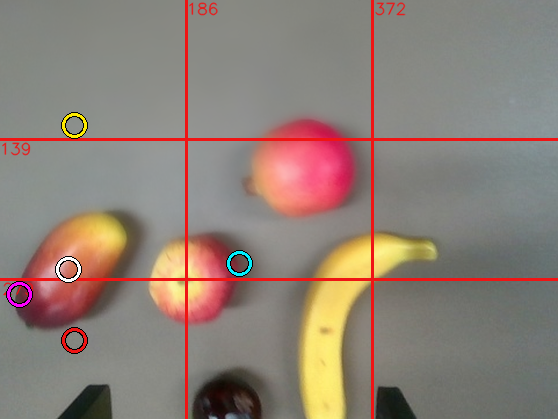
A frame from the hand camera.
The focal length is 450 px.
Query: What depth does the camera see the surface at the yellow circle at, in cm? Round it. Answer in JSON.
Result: {"value_cm": 41}
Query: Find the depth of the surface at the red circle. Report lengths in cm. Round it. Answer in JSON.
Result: {"value_cm": 42}
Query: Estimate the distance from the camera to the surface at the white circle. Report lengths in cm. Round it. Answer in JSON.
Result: {"value_cm": 36}
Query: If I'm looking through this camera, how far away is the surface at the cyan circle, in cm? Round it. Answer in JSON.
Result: {"value_cm": 40}
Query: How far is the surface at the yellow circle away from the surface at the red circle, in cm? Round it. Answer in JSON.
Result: {"value_cm": 20}
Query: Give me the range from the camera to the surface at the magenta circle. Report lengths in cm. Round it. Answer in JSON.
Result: {"value_cm": 37}
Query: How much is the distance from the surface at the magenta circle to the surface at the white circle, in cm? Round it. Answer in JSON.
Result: {"value_cm": 5}
